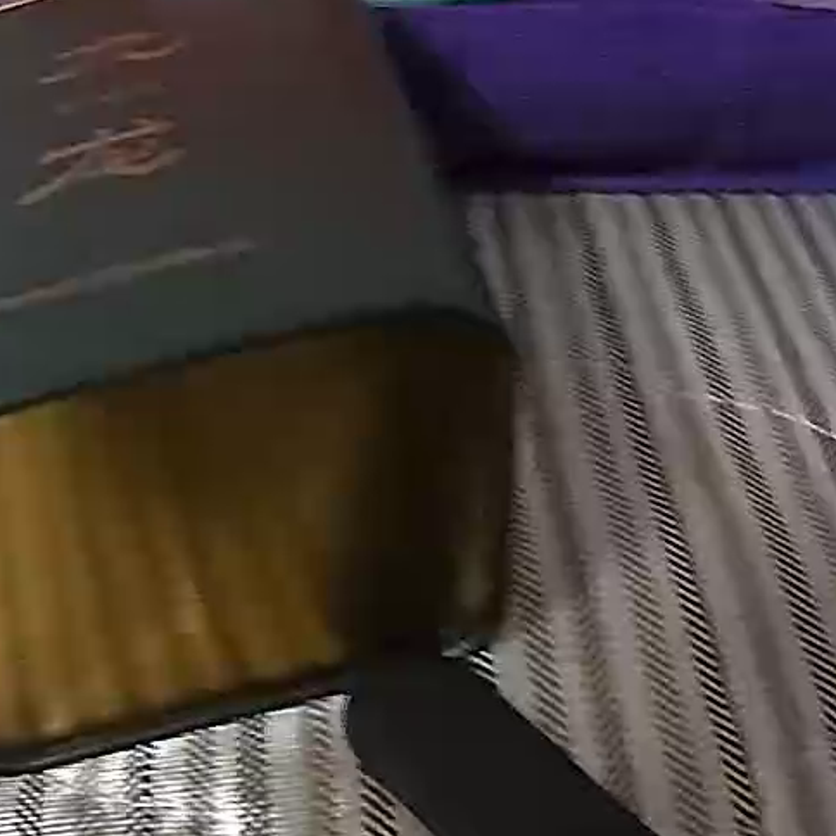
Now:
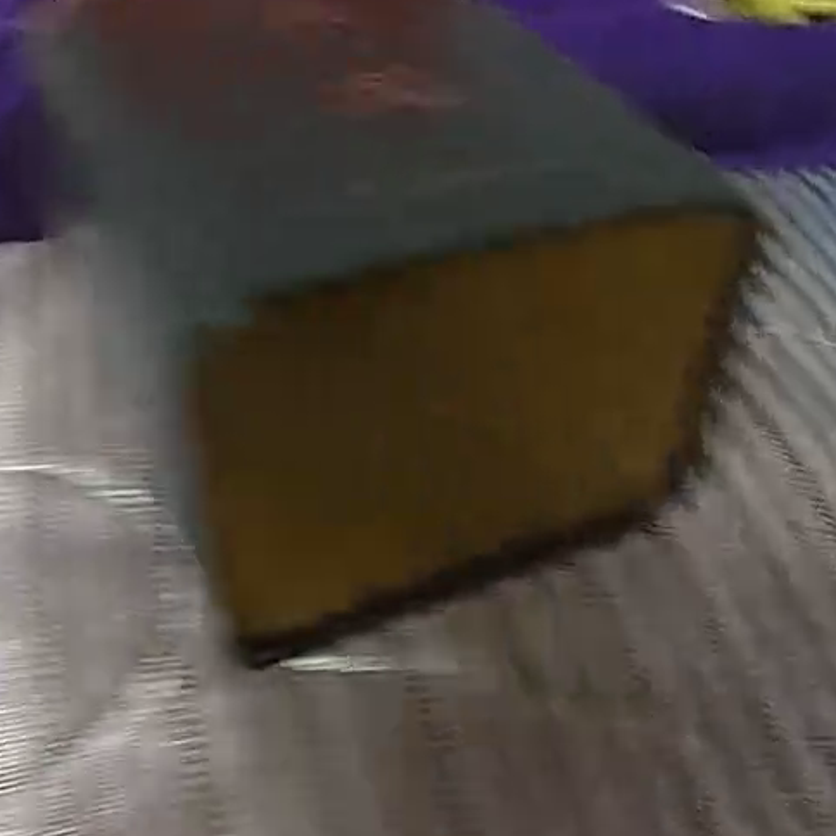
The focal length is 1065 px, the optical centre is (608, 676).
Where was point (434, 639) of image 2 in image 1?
[180, 766]
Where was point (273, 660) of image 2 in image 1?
[7, 773]
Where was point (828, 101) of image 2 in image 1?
out of view
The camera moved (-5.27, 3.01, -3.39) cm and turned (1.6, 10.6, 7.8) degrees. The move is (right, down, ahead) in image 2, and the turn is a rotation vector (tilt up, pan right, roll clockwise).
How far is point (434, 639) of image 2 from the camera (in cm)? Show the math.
In image 1: (180, 766)
Lens distortion: too large to triangulate
Estimated depth ≈ 15.4 cm
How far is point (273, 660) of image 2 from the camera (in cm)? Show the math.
In image 1: (7, 773)
Lens distortion: too large to triangulate
Estimated depth ≈ 14.6 cm
